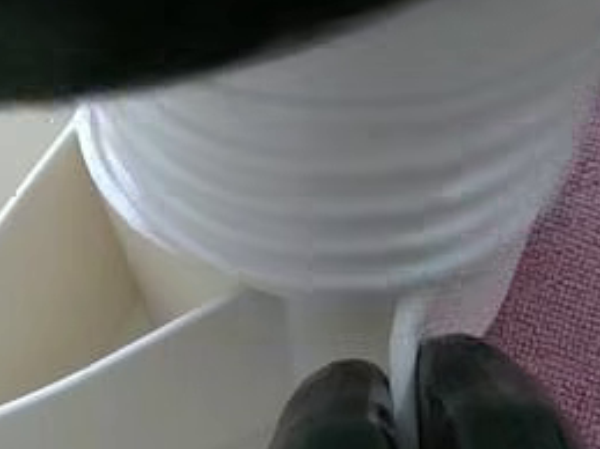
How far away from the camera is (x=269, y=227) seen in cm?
9.4

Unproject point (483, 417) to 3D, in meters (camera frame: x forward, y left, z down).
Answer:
(0.071, -0.014, 0.015)

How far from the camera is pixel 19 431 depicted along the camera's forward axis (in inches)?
5.16

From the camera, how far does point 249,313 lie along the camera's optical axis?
12.1 centimetres

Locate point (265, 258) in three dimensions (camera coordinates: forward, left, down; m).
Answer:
(0.098, 0.003, 0.004)

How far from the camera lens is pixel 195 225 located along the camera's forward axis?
0.10m

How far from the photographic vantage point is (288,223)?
0.09 meters

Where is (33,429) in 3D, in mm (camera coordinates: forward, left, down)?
(131, 37, 29)

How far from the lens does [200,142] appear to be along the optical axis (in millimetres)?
88

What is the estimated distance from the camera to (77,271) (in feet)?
0.54

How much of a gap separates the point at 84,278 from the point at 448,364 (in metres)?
0.10

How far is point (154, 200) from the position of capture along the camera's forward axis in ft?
0.34

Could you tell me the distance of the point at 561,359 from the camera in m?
0.16
